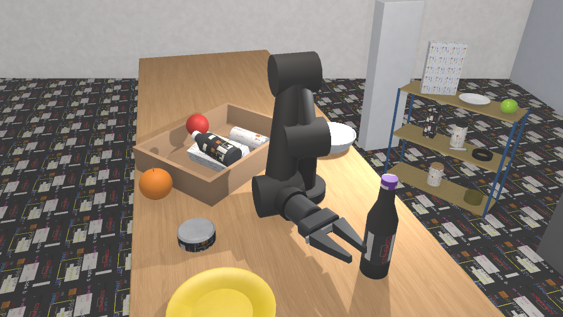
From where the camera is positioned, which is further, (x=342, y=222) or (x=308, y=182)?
(x=308, y=182)

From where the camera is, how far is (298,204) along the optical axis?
0.898 m

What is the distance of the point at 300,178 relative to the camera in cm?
96.7

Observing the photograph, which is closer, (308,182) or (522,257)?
(308,182)

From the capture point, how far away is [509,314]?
1.804 metres

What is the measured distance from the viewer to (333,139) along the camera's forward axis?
4.388ft

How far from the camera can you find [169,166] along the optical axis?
1.075m

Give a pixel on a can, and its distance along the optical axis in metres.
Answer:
(196, 234), 0.895 metres

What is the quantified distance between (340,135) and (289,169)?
16.64 inches

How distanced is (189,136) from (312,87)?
501 millimetres

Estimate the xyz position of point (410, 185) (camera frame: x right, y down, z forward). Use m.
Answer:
(0.846, 0.175, 2.664)

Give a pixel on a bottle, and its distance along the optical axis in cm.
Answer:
(217, 148), 109.7 cm

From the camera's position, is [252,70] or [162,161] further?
[252,70]

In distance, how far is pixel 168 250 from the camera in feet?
2.958

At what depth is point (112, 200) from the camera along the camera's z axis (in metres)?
2.483

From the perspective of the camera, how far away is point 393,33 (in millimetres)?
2619

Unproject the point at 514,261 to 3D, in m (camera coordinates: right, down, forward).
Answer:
(1.195, 0.527, 2.085)

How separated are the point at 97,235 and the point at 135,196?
1.339m

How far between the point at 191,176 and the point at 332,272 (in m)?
0.426
